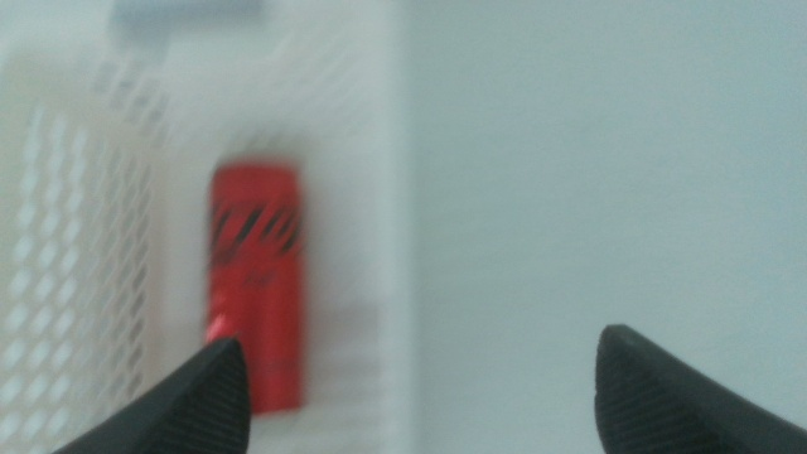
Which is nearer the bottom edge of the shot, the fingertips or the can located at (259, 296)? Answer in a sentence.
The fingertips are closer to the bottom edge than the can located at (259, 296).
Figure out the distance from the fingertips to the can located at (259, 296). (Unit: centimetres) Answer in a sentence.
From the fingertips, the distance to the can located at (259, 296) comes to 18.3 centimetres.
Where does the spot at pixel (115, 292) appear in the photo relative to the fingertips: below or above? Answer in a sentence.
In the photo, the spot at pixel (115, 292) is above the fingertips.
